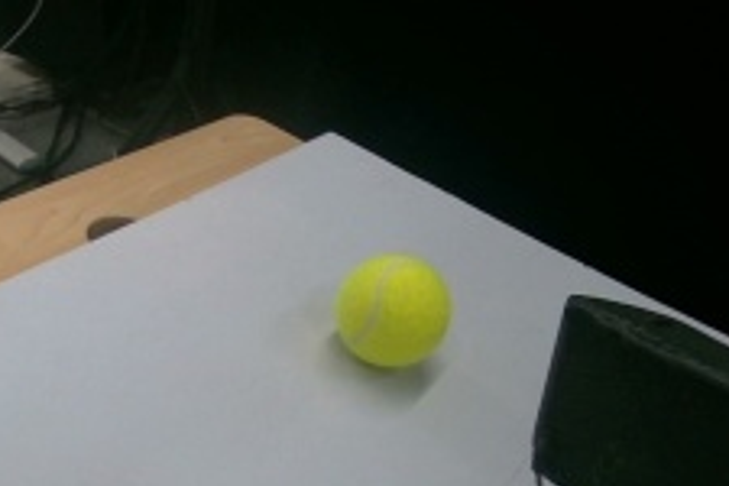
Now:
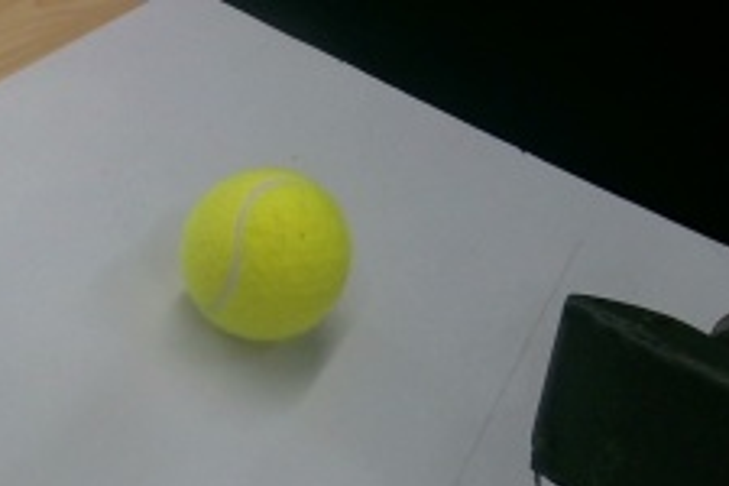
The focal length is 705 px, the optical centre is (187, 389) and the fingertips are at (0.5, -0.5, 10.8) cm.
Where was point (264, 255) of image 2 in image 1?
[394, 305]
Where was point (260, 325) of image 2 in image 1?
[387, 354]
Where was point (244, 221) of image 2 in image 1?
[383, 283]
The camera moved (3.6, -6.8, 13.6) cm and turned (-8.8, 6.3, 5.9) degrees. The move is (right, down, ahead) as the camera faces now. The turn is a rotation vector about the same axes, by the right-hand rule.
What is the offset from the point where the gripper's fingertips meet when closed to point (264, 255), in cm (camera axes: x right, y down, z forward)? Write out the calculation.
In image 1: (394, 305)
Lens distortion: small
With the camera's turn undone = (394, 305) rotated by (8.8, -6.3, -5.9) degrees = (302, 179)
Disparity in y = 179 - 255 = -76 px
Pixels from centre = 179 - 389 = -210 px
Depth = (focal length × move down - pixels from centre × move ahead) / disparity = (705 × (-6.8) - (-210) × 13.6) / (-76) = (-4794 - (-2856)) / (-76) = -1938 / (-76) = 25.5 cm
Right of the camera = (x - centre x) × depth / focal length = (264 - 187) × 25.5 / 705 = 2.8 cm
Down from the camera = (y - centre y) × depth / focal length = (255 - 389) × 25.5 / 705 = -4.8 cm
Offset = (right, down, depth) - fingertips = (2.8, -4.8, 25.5) - (0.5, -0.5, 10.8) = (2.3, -4.3, 14.7) cm
Would the fingertips close on that exact spot? no
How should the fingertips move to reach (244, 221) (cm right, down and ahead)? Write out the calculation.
In image 1: (383, 283)
Lens distortion: small
With the camera's turn undone = (383, 283) rotated by (8.8, -6.3, -5.9) degrees = (290, 157)
Disparity in y = 157 - 221 = -64 px
Pixels from centre = 157 - 389 = -232 px
Depth = (focal length × move down - pixels from centre × move ahead) / disparity = (705 × (-6.8) - (-232) × 13.6) / (-64) = (-4794 - (-3155.2)) / (-64) = -1638.8 / (-64) = 25.6 cm
Right of the camera = (x - centre x) × depth / focal length = (244 - 187) × 25.6 / 705 = 2.1 cm
Down from the camera = (y - centre y) × depth / focal length = (221 - 389) × 25.6 / 705 = -6.1 cm
Offset = (right, down, depth) - fingertips = (2.1, -6.1, 25.6) - (0.5, -0.5, 10.8) = (1.6, -5.6, 14.8) cm
Would the fingertips close on that exact spot? no
